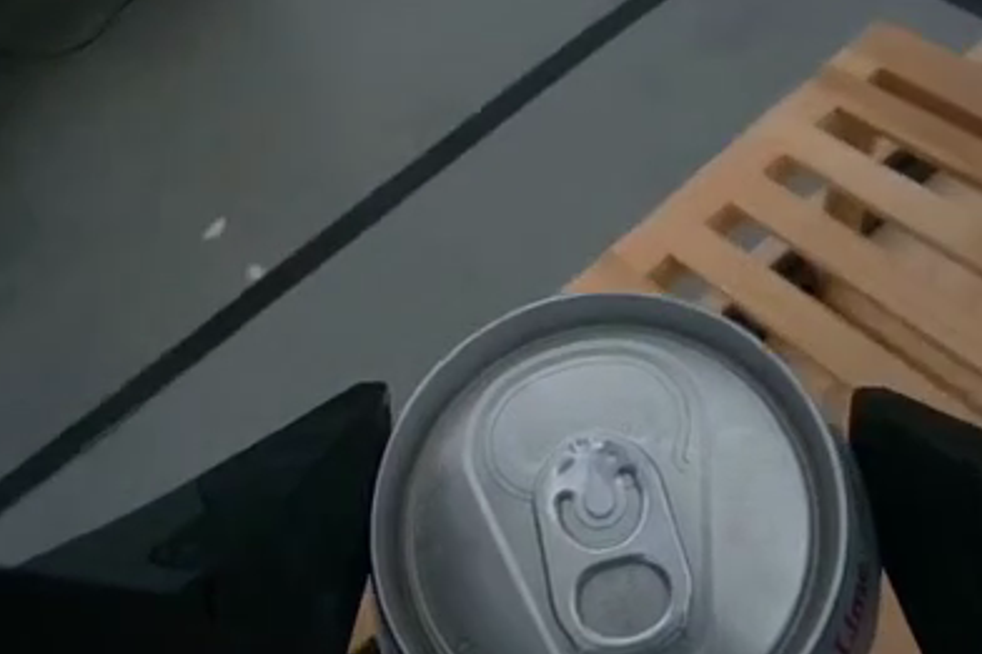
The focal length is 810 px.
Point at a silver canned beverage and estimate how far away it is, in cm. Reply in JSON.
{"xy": [625, 560], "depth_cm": 8.8}
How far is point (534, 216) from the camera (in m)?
1.590
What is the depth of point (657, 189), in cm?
157.3
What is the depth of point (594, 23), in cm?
187.3
